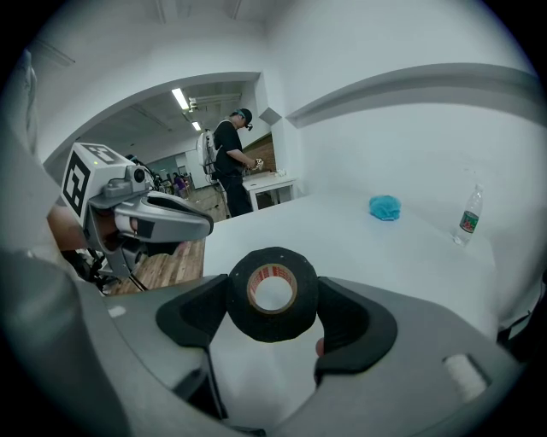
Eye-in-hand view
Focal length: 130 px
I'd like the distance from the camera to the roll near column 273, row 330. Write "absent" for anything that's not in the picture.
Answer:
Maybe 8.1 cm.
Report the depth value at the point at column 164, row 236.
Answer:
It's about 10.8 cm away.
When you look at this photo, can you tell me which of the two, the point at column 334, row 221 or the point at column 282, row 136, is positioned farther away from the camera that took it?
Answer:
Probably the point at column 282, row 136.
